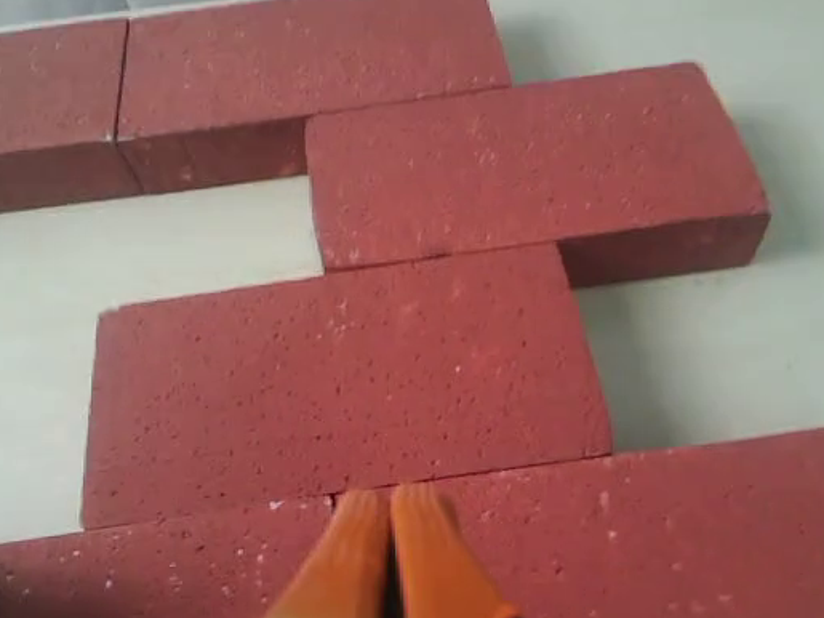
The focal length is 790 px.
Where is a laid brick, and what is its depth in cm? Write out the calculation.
Position in the image: (626, 168)
Endpoints: (316, 217), (749, 159)
Size in the image = sqrt((749 - 316)^2 + (217 - 159)^2) = 437 px
Physical size ≈ 23.1 cm
Depth = focal length * physical size / size in the image = 790 * 23.1 / 437 = 41.8 cm
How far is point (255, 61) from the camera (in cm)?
50.2
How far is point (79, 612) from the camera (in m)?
0.33
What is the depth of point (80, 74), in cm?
51.0
